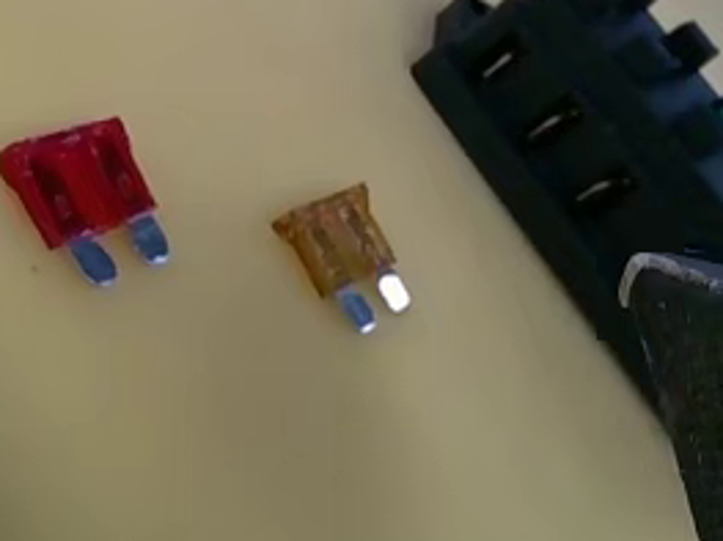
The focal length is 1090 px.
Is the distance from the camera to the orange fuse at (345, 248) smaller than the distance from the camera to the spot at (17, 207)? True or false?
false

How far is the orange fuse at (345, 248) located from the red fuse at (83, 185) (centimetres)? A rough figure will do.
roughly 4 cm

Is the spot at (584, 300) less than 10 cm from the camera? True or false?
false

